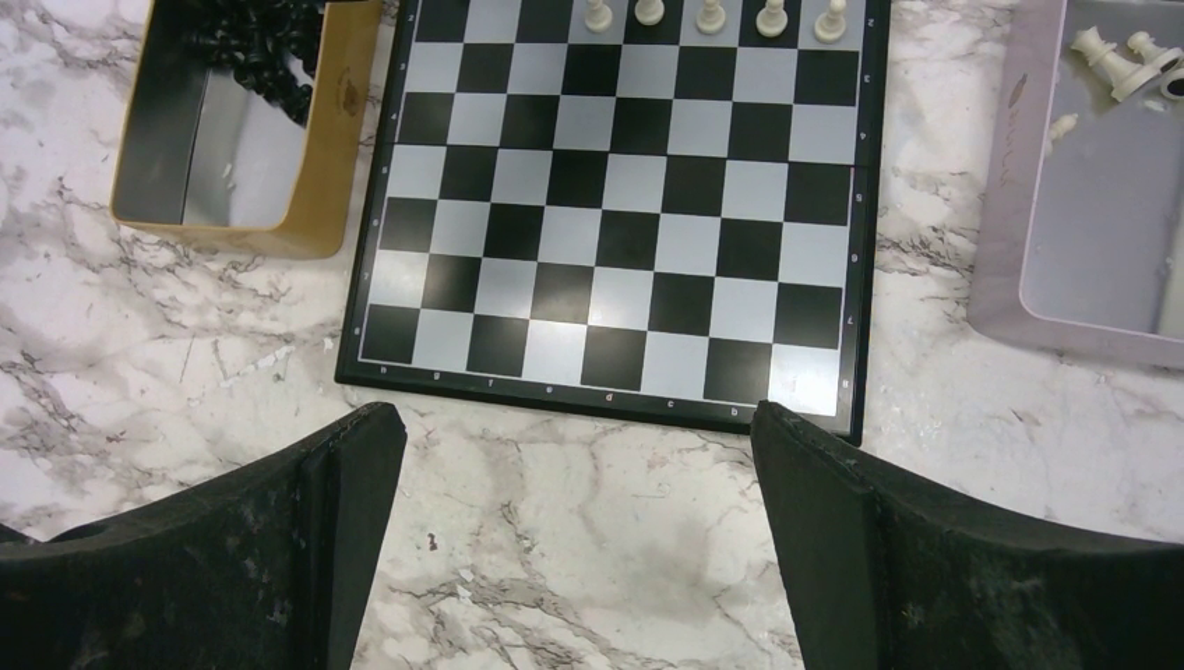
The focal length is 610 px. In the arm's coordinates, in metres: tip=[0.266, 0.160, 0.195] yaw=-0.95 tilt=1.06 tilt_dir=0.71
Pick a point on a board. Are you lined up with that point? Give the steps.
Board: pixel (619, 233)
Spot straight below the gripper: (640, 435)
Offset right in the picture ≈ -0.007 m
Offset up in the picture ≈ 0.106 m
Picture right, in the arm's axes = (cos(yaw), sin(yaw)) = (cos(-0.95), sin(-0.95)) = (0.582, -0.813)
Picture up, in the arm's axes = (-sin(yaw), cos(yaw)) = (0.813, 0.582)
Move = offset right × picture right + offset up × picture up = -0.007 × (0.582, -0.813) + 0.106 × (0.813, 0.582) = (0.082, 0.067) m
Target = tip + move = (0.266, 0.160) + (0.082, 0.067) = (0.348, 0.227) m
Length of the move = √(0.082² + 0.067²) = 0.106 m
Lined up (within 0.02 m)? 0.106 ≥ 0.02, so no
